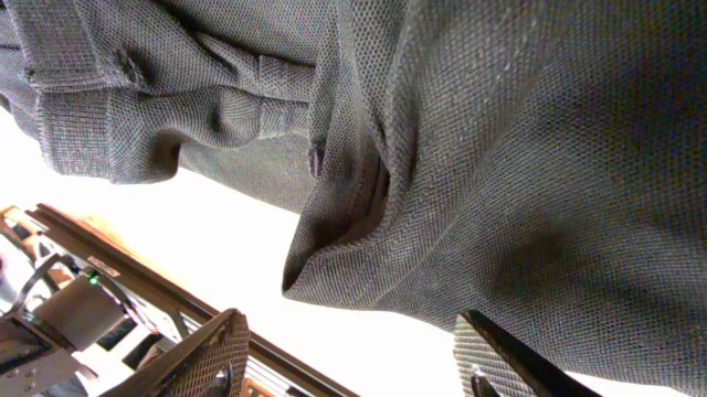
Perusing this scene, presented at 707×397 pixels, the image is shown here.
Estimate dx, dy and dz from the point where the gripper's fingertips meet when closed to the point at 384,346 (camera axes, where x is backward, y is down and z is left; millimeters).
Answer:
(-136, 62, -23)

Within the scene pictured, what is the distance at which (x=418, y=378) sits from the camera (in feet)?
0.77

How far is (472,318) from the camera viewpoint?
86 millimetres

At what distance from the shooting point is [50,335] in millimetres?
318

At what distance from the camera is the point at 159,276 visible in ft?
1.18

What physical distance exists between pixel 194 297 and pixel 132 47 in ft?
1.00

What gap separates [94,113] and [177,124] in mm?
23

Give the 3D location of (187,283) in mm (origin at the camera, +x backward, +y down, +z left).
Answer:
(-344, 84, 157)

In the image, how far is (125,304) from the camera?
0.38m

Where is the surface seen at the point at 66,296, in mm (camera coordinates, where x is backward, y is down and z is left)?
(-340, 95, 272)

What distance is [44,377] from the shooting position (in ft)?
1.04

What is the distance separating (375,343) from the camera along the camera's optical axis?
0.23 metres

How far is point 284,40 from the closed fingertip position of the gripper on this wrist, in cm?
8.2

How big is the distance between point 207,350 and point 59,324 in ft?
1.18

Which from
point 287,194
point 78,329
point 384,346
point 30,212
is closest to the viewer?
point 287,194

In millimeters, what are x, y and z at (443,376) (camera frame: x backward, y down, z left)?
(-218, 110, -57)

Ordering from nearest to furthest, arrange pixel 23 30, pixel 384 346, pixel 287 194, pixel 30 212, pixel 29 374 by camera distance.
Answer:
1. pixel 23 30
2. pixel 287 194
3. pixel 384 346
4. pixel 29 374
5. pixel 30 212

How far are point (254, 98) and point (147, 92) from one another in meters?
0.03

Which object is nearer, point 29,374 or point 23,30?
point 23,30

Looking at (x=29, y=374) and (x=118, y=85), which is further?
(x=29, y=374)

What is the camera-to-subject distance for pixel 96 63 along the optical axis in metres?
0.10

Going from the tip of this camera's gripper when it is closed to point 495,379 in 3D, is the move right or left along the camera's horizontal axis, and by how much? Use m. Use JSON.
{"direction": "right", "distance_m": 0.029}

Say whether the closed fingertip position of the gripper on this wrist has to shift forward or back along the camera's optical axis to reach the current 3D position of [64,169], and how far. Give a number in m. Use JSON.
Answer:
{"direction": "forward", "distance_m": 0.019}

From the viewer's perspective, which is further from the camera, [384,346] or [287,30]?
[384,346]

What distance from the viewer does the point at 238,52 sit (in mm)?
101

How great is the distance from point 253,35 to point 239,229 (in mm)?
157
